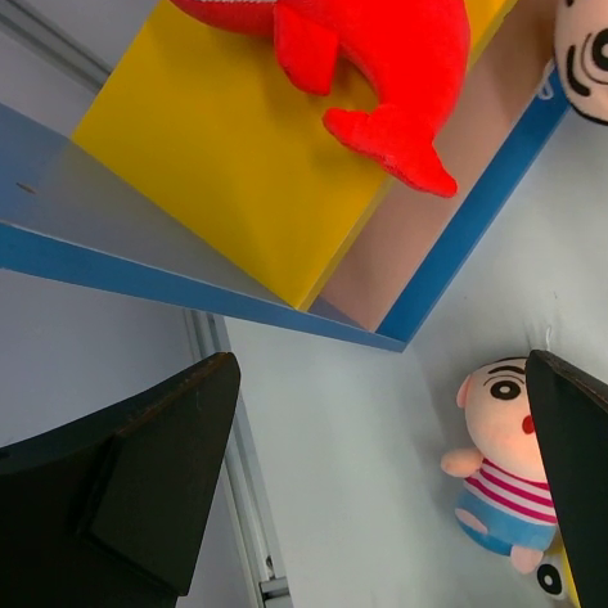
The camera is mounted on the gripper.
The gap between the jaw tips and the pink-faced doll located at (505,510) is about 315mm.
The separation between the fingertips and the red shark measures 152mm.
Ignoring sideways offset, the yellow top board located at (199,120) is ahead of the fingertips along the approach axis by 188mm.
